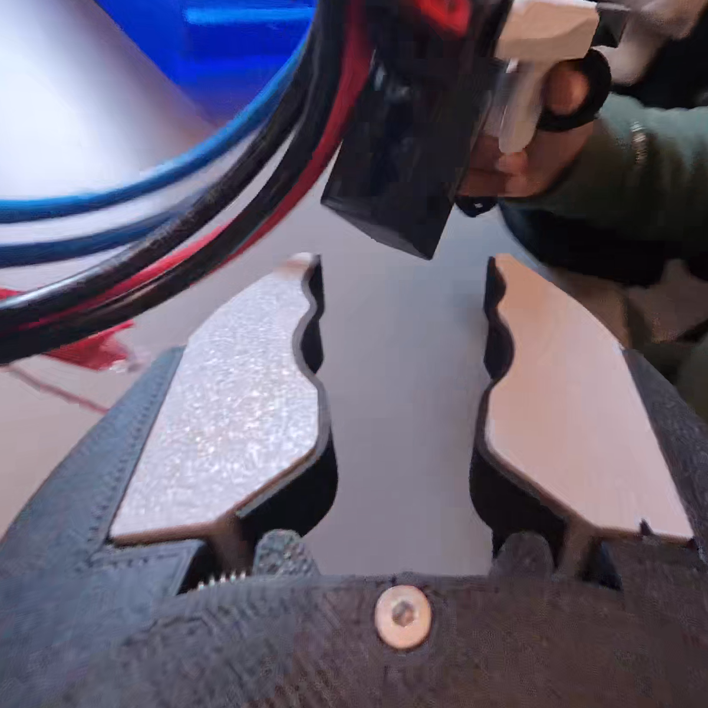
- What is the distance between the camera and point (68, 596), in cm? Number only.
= 6
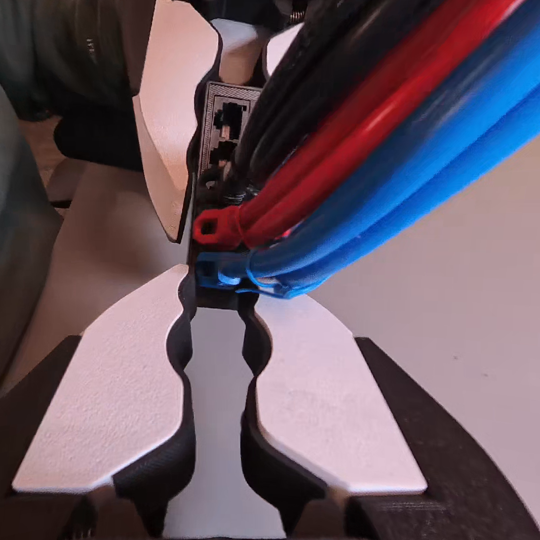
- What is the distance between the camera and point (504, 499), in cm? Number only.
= 6
